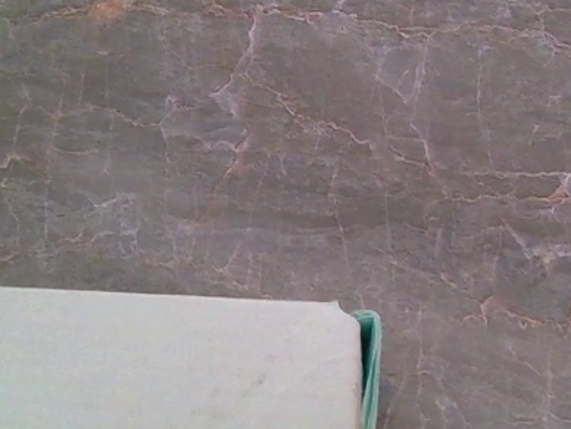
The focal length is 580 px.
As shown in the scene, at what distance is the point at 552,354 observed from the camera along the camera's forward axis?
18.9cm

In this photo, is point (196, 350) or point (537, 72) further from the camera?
point (537, 72)

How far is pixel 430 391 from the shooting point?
0.621ft

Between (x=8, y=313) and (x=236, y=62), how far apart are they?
0.531 ft

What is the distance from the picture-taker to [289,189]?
0.219 metres

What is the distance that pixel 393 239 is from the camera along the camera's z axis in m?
0.208

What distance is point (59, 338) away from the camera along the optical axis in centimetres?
9.3

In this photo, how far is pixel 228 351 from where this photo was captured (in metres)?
0.090

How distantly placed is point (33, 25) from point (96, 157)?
6.6cm

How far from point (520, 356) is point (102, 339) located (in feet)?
0.492

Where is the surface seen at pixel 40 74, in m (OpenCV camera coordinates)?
(-0.096, -0.055, 0.246)

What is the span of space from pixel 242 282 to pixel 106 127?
3.25 inches

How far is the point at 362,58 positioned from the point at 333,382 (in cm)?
17.4

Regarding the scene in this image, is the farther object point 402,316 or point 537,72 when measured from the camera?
point 537,72

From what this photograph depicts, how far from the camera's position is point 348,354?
0.296 feet

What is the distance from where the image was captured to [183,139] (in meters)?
0.230

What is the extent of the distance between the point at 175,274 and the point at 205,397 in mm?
133

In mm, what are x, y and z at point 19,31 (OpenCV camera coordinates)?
(-107, -73, 253)

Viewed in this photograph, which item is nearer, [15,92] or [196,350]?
[196,350]

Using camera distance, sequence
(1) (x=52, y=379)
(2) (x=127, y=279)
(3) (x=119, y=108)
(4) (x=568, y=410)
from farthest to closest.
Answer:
(3) (x=119, y=108), (2) (x=127, y=279), (4) (x=568, y=410), (1) (x=52, y=379)

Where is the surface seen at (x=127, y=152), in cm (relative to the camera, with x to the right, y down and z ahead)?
(-6.0, -2.3, 23.1)

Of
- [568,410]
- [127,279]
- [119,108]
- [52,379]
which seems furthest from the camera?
[119,108]

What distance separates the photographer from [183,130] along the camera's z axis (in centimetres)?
23.1
